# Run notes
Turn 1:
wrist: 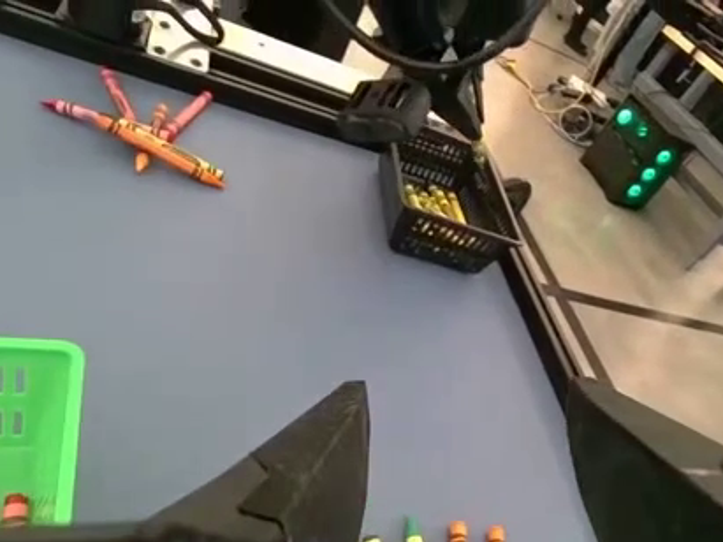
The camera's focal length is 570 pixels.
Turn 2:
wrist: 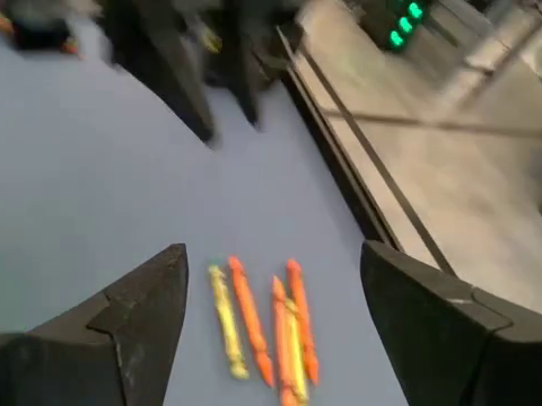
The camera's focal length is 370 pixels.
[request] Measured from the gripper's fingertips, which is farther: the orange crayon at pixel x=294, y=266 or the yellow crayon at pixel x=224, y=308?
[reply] the orange crayon
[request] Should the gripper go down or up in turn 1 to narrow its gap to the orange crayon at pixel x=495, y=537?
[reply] down
